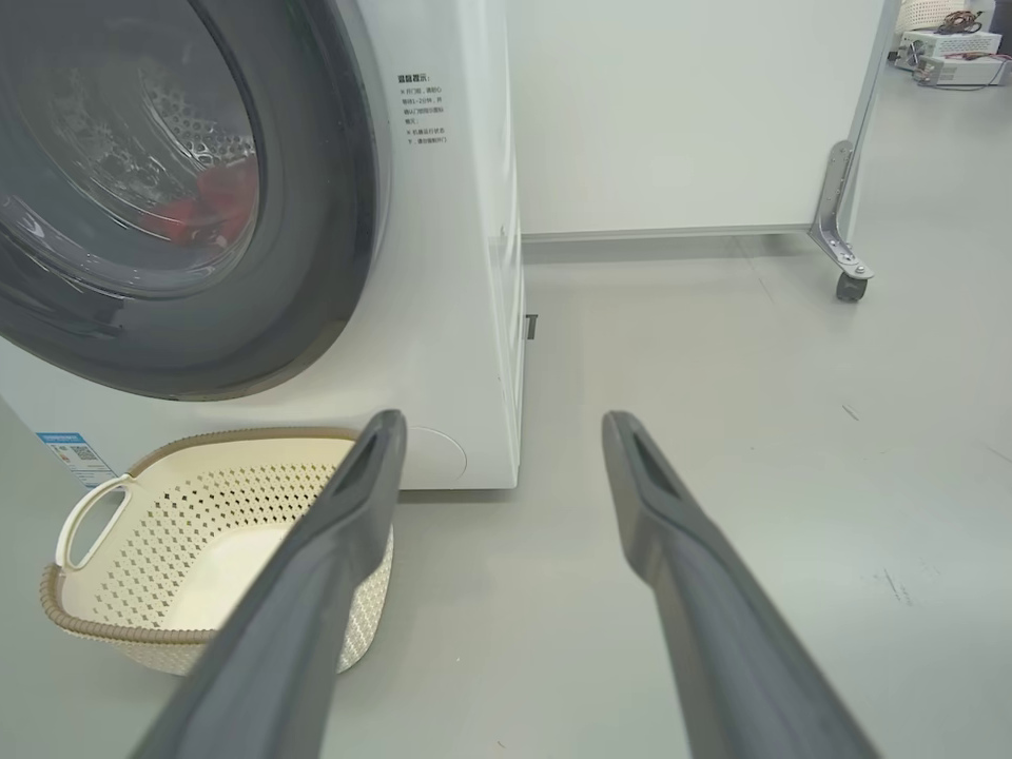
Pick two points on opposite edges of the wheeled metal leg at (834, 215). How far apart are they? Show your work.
Physical span ≈ 24.0 cm
Endpoints: (827, 163), (847, 301)
Span in pixels = sqrt((847 - 827)^2 + (301 - 163)^2) = 139 px
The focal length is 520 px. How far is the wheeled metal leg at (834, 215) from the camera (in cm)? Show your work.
Depth = focal length * physical span / span in pixels = 520 * 24.0 / 139 = 89.8 cm
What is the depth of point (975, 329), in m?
0.75
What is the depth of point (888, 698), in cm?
40.9
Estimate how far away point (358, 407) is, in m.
0.52
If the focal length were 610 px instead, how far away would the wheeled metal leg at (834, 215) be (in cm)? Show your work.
Depth = focal length * physical span / span in pixels = 610 * 24.0 / 139 = 105.3 cm
